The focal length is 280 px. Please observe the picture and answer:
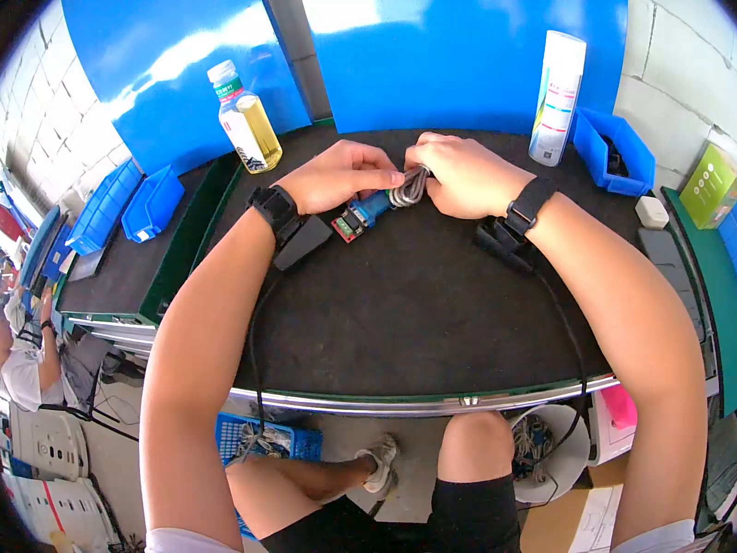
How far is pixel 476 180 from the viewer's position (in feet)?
0.81

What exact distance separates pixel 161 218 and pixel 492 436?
71.4 cm

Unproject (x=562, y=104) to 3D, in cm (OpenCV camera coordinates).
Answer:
(23.9, -21.8, 24.4)

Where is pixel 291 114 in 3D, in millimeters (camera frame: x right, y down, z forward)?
(-139, -285, 430)

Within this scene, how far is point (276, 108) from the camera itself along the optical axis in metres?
0.43

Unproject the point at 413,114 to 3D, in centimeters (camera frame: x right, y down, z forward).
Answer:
(6.9, -26.0, 39.7)

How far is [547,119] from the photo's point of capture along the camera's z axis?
273 millimetres

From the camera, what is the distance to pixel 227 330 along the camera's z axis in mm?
237

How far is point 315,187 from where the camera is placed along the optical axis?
0.932ft

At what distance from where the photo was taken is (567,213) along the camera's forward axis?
0.614 feet

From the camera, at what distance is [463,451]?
1.329 feet

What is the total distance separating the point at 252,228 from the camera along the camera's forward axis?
0.856ft

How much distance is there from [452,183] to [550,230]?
0.10 metres

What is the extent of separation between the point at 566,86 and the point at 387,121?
0.927 ft

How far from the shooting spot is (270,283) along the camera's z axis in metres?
0.29
